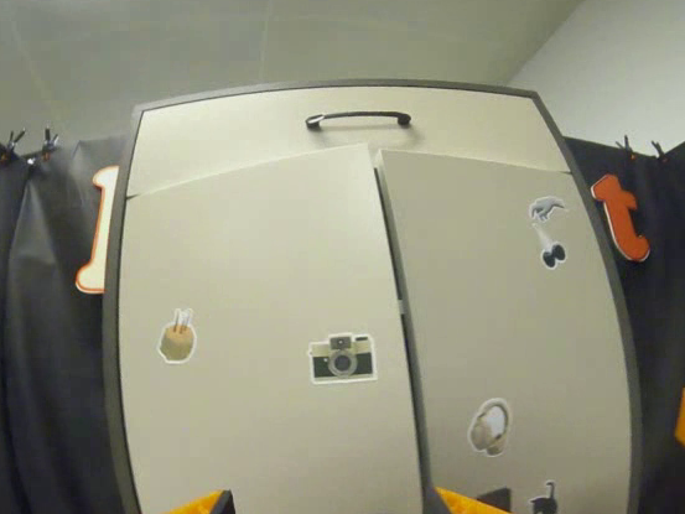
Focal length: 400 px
Euclidean the cabinet seen at (342, 117)–the point at (462, 283): 236 mm
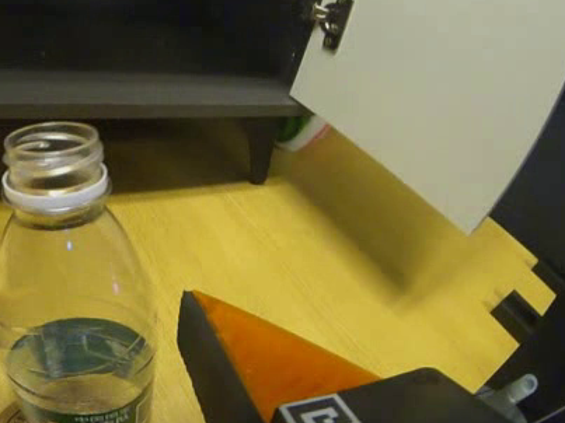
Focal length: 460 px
Euclidean the wooden desk seen at (258, 245)–the bottle seen at (70, 307): 313 mm
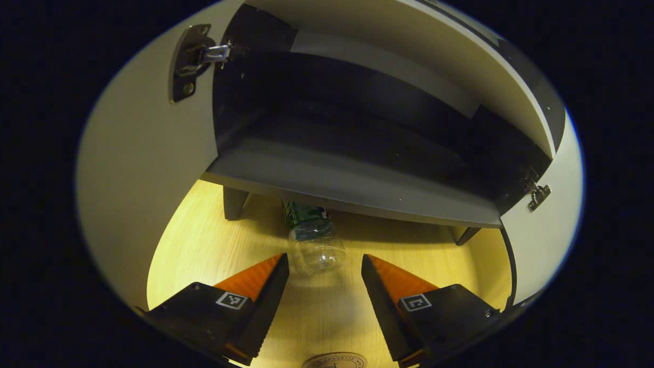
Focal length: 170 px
Euclidean the point at (332, 158)–the cabinet seen at (354, 178): 34 mm
